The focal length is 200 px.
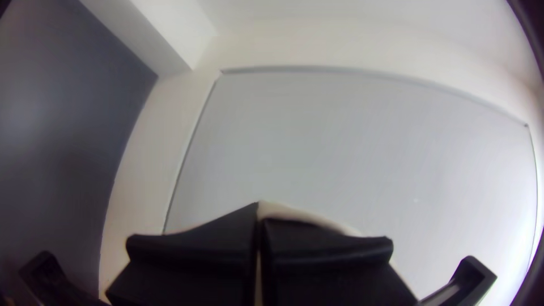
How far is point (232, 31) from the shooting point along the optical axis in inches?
39.11

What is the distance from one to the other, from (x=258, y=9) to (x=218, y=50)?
32.5 centimetres

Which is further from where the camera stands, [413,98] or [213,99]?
[213,99]

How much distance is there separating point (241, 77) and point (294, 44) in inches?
11.65

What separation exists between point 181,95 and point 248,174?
2.016 feet

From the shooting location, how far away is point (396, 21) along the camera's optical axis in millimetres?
606

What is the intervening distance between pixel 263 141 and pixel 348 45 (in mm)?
575

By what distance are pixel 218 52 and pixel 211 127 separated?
0.49 metres

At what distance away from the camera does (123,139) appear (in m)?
1.00

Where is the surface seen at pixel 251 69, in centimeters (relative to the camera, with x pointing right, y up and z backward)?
(-2.9, 39.5, -82.2)

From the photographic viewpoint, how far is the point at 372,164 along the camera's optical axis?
52.1 cm

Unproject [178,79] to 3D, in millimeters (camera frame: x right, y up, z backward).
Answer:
(-464, 452, -1014)

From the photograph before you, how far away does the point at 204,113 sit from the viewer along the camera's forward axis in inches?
32.84

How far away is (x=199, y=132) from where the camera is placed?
801 mm

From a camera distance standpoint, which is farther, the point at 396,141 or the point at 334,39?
the point at 334,39

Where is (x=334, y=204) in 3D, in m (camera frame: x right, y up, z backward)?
(0.219, -0.137, -0.524)

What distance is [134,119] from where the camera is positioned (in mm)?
1057

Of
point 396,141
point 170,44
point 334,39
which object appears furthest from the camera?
point 170,44

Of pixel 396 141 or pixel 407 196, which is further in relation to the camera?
pixel 396 141

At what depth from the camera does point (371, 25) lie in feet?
2.22

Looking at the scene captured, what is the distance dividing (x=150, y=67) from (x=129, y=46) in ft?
0.73

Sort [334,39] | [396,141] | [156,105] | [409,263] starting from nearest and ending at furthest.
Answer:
[409,263] < [396,141] < [334,39] < [156,105]

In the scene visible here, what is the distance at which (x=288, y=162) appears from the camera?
0.62 meters
